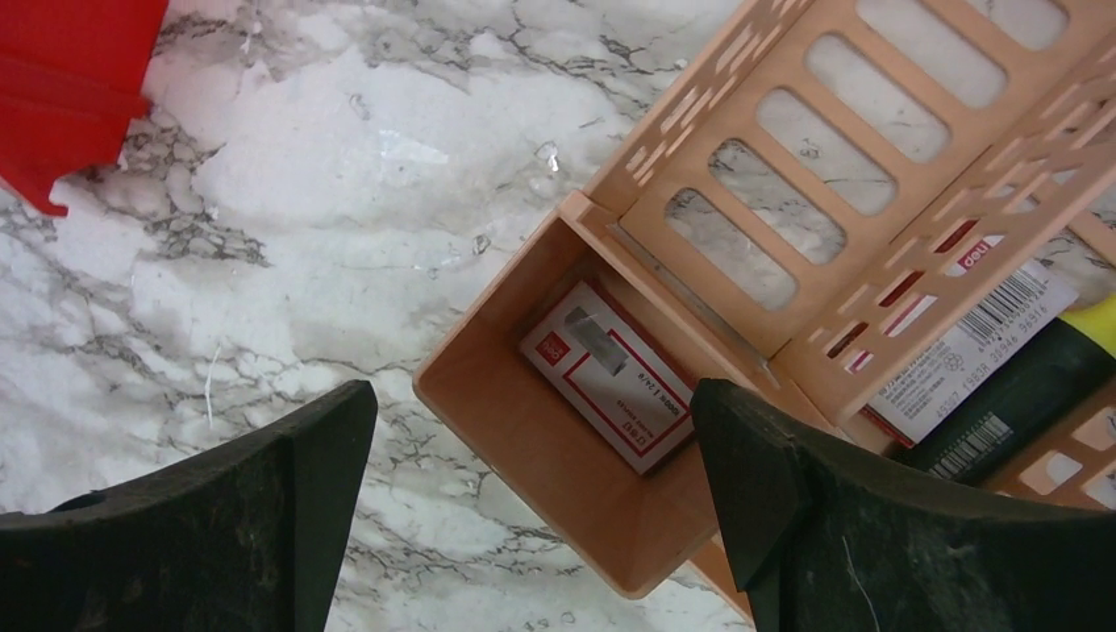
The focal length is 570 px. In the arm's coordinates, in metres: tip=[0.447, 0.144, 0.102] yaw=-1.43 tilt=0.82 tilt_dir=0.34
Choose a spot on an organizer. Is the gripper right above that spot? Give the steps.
Organizer: at (1020, 167)
Where the gripper would land: (576, 358)
Error right in the picture ≈ 0.137 m
Error up in the picture ≈ 0.061 m
Picture right, in the arm's axes = (cos(yaw), sin(yaw)) = (cos(-1.43), sin(-1.43)) = (0.140, -0.990)
Picture up, in the arm's axes = (-sin(yaw), cos(yaw)) = (0.990, 0.140)
Move = error right · picture right + error up · picture up = 0.137 · (0.140, -0.990) + 0.061 · (0.990, 0.140) = (0.080, -0.127) m
Target = tip + move = (0.447, 0.144) + (0.080, -0.127) = (0.527, 0.017) m
Distance to move = √(0.080² + (-0.127)²) = 0.150 m
Lined up (within 0.02 m)? 0.150 ≥ 0.02, so no
